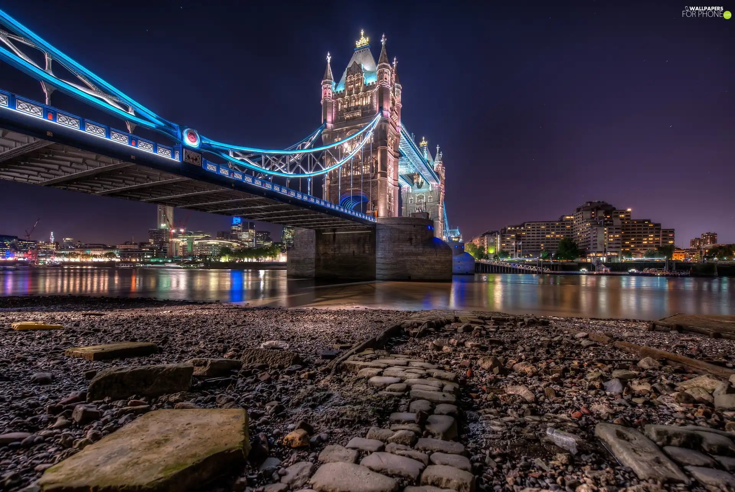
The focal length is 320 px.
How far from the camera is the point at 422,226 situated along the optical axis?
1451 inches

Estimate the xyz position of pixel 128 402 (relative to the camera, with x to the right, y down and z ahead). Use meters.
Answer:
(-2.39, 1.57, 3.17)

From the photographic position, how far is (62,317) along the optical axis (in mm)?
9367

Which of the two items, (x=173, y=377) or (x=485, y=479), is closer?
(x=485, y=479)

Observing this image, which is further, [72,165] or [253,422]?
[72,165]

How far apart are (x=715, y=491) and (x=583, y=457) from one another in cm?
70

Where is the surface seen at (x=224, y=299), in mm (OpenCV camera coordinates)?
(-8243, 3065, 18344)

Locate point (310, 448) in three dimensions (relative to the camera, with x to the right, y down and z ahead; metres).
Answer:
(-0.46, 1.62, 2.54)

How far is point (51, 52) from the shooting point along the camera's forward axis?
588 inches

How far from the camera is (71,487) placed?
1.65 m

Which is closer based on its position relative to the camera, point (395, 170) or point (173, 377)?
point (173, 377)

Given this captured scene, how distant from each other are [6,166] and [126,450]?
22169 millimetres

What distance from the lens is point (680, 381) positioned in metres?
4.07

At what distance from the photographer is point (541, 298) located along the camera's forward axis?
798 inches

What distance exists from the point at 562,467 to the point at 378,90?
60241 mm

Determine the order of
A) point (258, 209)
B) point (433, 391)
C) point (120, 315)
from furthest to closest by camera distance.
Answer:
point (258, 209) → point (120, 315) → point (433, 391)

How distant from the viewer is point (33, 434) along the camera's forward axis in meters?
2.50

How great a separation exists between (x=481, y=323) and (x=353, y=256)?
104 feet

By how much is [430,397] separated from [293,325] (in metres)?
5.68

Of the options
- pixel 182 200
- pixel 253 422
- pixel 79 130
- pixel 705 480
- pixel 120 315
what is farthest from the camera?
pixel 182 200

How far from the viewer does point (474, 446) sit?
8.64ft

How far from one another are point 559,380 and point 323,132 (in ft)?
198

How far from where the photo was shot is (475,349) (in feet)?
18.5
